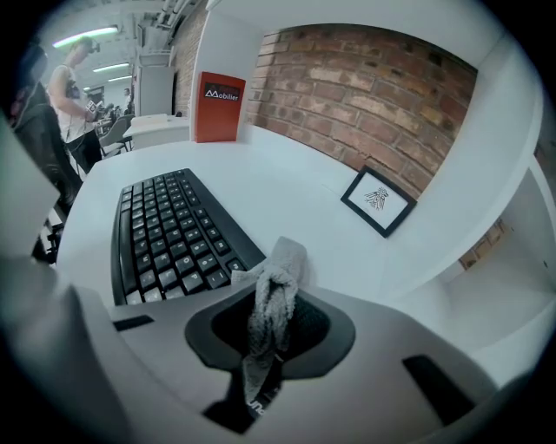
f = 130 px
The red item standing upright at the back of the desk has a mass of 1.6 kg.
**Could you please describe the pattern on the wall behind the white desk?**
The wall has a pattern of reddish-brown bricks with paler mortar lines.

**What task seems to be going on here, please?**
Moving a grey cloth at a desk

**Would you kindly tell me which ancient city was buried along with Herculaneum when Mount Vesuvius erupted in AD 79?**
Pompeii

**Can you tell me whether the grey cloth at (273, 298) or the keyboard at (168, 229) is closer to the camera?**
the grey cloth

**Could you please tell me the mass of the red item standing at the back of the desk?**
1.6 kg

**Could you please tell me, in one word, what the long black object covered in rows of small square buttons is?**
Keyboard

